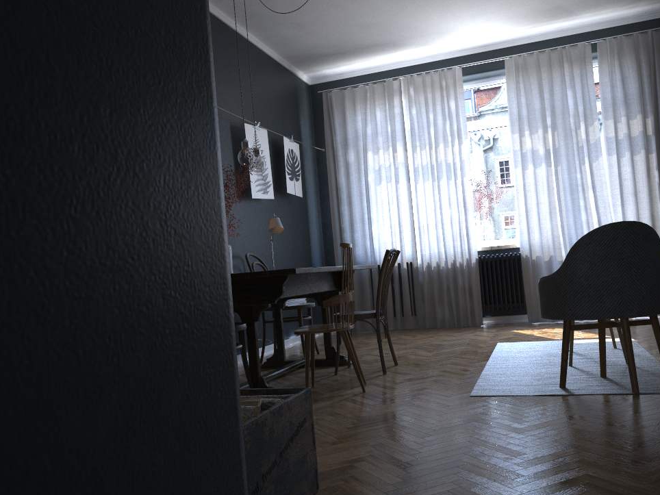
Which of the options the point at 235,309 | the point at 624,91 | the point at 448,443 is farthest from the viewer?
the point at 624,91

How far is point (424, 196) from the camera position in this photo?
21.7ft

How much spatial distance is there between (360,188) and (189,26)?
5.63 metres

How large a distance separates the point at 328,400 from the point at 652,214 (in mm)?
4223

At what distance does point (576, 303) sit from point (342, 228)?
4201mm

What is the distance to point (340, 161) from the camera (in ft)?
22.9

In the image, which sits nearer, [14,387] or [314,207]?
[14,387]

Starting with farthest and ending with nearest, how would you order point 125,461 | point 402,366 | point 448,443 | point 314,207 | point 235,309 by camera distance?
point 314,207, point 402,366, point 235,309, point 448,443, point 125,461

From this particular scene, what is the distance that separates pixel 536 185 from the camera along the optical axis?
6.20 meters

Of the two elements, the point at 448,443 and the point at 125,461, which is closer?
the point at 125,461

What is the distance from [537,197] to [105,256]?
19.1 ft

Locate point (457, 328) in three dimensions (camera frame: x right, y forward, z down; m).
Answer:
(1.34, 6.39, 0.85)

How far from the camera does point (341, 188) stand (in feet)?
22.9

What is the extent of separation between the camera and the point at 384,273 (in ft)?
13.2

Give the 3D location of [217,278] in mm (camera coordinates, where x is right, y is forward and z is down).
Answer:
(-237, 1283, 65)

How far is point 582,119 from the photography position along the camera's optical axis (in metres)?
6.11

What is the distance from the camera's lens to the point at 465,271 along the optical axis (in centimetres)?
641

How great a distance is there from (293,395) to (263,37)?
4.79m

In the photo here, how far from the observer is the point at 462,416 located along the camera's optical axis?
267 cm

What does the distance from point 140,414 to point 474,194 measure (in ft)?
19.2

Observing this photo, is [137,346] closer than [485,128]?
Yes

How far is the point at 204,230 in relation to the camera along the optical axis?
125 centimetres

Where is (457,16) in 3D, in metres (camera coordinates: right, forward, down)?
(1.20, 5.76, -2.17)
